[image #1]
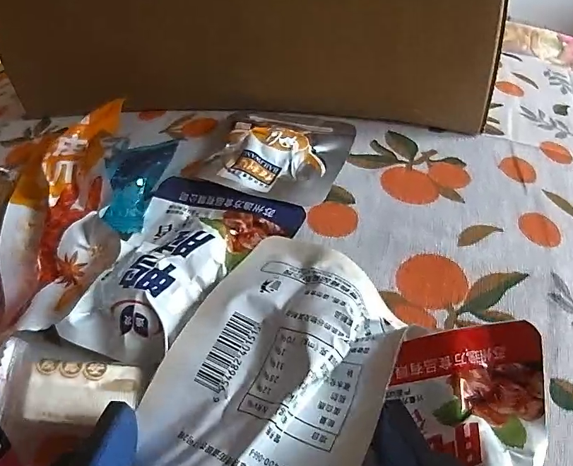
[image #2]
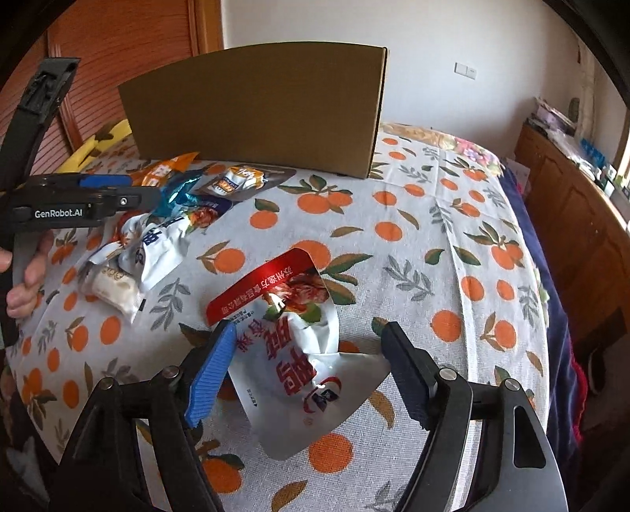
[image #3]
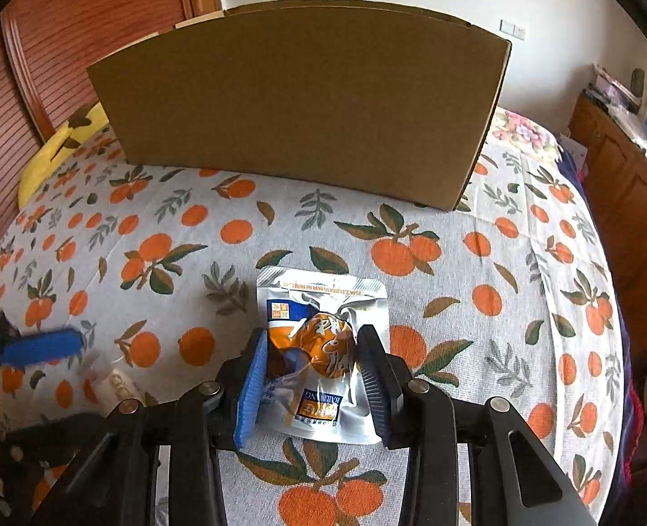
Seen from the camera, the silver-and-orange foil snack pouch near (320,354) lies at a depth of 4 inches.
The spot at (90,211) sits 7 inches from the camera.
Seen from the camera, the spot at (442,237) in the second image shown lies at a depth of 7 inches.
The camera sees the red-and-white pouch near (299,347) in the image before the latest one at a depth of 4 inches.
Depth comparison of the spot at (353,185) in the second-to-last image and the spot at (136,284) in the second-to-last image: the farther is the spot at (353,185) in the second-to-last image.
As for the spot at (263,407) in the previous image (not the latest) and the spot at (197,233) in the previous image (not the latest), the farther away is the spot at (197,233) in the previous image (not the latest).
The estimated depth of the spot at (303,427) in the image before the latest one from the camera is 3 inches.
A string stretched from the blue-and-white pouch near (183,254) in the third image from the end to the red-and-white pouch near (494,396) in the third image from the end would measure 4 inches.
